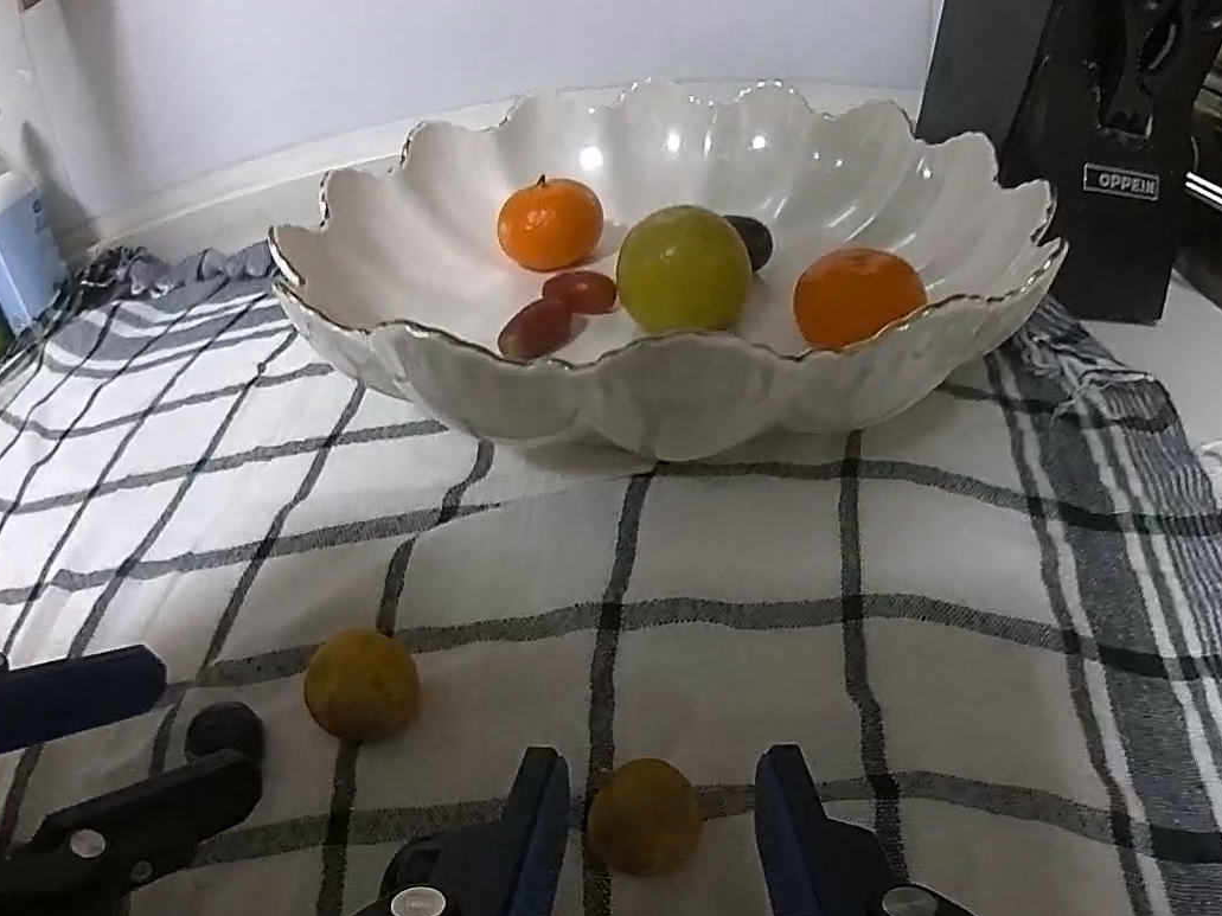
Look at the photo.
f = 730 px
how far away is the black knife block at (1114, 170) from the camera in this shot
Use cm. Round it.
=> Roughly 23 centimetres.
How far is the small yellow-brown fruit at (646, 818) away from the white scalloped bowl at (711, 395) in cm? Round it.
=> approx 9 centimetres
The white scalloped bowl at (711, 395) or the checked cloth at (771, 584): which one is nearer the camera?
=> The white scalloped bowl sits closer.
Which one is less deep in the scene, the yellow fruit at (362, 685) or the small yellow-brown fruit at (646, 818)?
=> The small yellow-brown fruit sits closer.
What is the distance between the yellow fruit at (362, 685) and the checked cloth at (771, 584), measured point to point in cm? Round it.
=> Looks like 10 centimetres.
Width of the small yellow-brown fruit at (646, 818) please. Use cm. Round it.
=> Approximately 2 centimetres.
